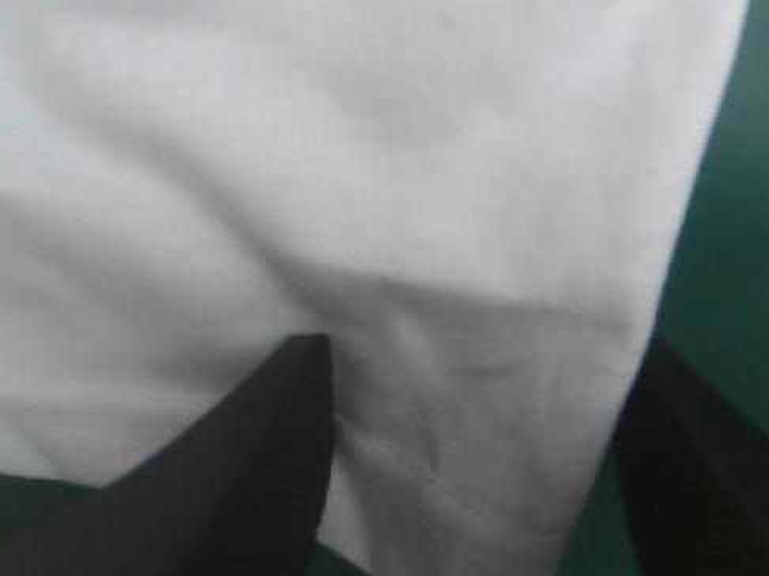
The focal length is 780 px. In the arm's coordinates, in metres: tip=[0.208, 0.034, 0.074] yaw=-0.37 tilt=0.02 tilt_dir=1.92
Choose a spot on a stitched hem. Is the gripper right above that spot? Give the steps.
Stitched hem: at (454, 486)
Spot straight below the gripper: (475, 393)
Error right in the image ≈ -0.003 m
Error up in the image ≈ -0.014 m
Image right, in the arm's axes = (cos(yaw), sin(yaw)) = (cos(-0.37), sin(-0.37)) = (0.932, -0.362)
Image up, in the arm's axes = (-sin(yaw), cos(yaw)) = (0.362, 0.932)
Move = error right * image right + error up * image up = -0.003 * (0.932, -0.362) + (-0.014) * (0.362, 0.932) = (-0.008, -0.012) m
New position = tip + move = (0.208, 0.034) + (-0.008, -0.012) = (0.200, 0.022) m
Distance to move = sqrt((-0.008)^2 + (-0.012)^2) = 0.014 m
Lined up (within 0.02 m)? 0.014 < 0.02, so yes
